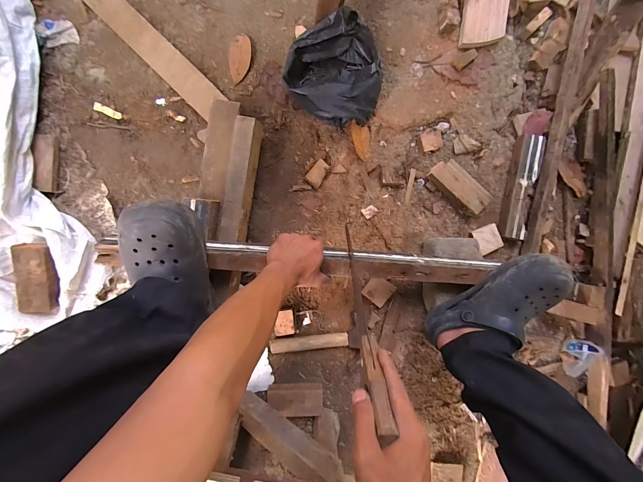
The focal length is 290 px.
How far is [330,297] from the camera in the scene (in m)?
0.656

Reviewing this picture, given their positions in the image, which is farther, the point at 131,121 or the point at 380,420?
the point at 131,121

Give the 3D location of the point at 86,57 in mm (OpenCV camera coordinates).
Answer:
(-474, -369, 579)

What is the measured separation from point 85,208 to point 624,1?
125.6cm

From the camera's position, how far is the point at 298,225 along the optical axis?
64.4 cm

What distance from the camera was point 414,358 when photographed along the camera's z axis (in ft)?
2.229

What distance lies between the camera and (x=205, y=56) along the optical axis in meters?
0.604

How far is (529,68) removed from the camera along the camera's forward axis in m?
0.702

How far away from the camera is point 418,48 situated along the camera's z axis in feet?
2.134

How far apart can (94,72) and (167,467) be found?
72.8 cm

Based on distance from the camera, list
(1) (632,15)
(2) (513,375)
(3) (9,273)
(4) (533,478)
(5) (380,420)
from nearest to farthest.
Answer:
(5) (380,420) → (4) (533,478) → (2) (513,375) → (3) (9,273) → (1) (632,15)

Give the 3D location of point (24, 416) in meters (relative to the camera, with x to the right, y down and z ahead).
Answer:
(-0.195, 0.115, 0.189)

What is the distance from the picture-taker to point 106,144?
0.593 meters

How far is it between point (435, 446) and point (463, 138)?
0.729 metres

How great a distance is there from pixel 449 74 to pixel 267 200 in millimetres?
510

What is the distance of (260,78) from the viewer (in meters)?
0.620

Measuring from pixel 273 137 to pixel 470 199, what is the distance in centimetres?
45.9

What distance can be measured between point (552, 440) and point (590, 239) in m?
0.546

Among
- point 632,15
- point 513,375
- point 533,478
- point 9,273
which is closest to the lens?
point 533,478

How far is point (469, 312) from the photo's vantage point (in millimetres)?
523

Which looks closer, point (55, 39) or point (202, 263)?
point (202, 263)

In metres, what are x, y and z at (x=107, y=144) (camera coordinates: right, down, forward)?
(-0.442, -0.199, 0.593)
